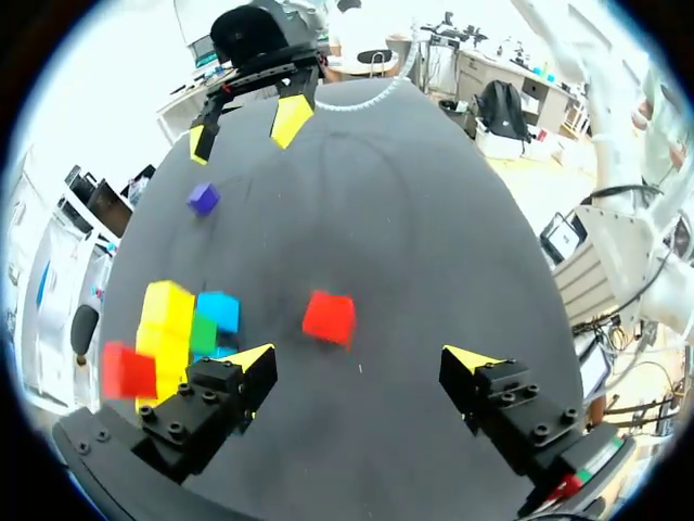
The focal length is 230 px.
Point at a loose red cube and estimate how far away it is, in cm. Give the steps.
Pixel: (329, 317)
Opposite edges: (323, 340), (339, 296)
Apparent size = sqrt((339 - 323)^2 + (340 - 296)^2) = 47 px
Real size: about 3.4 cm
Depth = focal length * real size / apparent size = 230 * 3.4 / 47 = 16.6 cm
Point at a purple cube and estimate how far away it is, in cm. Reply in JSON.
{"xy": [201, 197], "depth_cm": 24.0}
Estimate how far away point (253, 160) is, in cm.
31.0
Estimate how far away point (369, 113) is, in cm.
35.0
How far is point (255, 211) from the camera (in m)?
0.26
